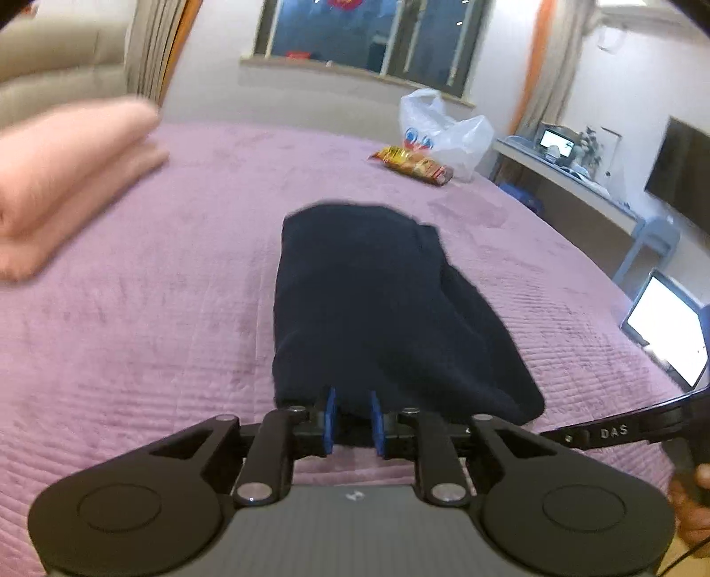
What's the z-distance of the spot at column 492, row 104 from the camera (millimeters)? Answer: about 1951 millimeters
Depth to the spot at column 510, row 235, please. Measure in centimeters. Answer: about 76.4 centimeters
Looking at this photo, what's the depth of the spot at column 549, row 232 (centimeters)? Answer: about 95.1 centimeters
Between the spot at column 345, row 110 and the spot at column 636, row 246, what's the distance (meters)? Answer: about 1.865 meters
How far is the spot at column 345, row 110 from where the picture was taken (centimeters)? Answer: about 186.3 centimeters
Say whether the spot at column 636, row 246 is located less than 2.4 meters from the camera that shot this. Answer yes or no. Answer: yes
